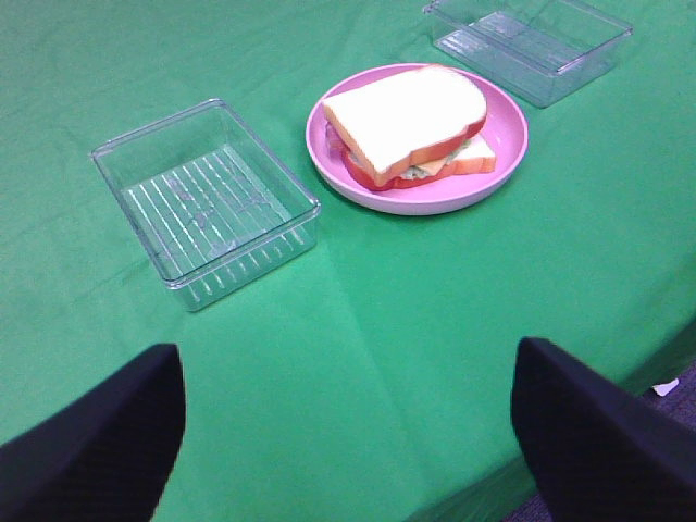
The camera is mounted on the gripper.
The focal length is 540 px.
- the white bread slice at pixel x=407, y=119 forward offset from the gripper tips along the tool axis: 15.4 inches
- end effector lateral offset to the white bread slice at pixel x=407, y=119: 2.4 inches right
